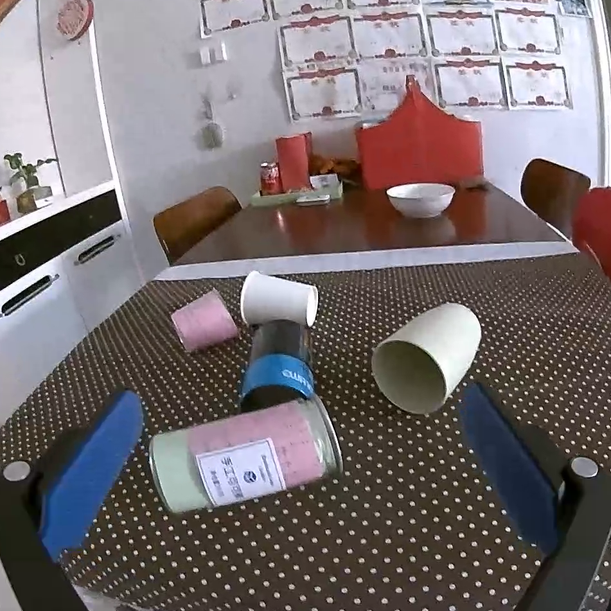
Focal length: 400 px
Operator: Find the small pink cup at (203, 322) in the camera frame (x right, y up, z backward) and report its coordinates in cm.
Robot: (-12.2, -6.0, -48.6)
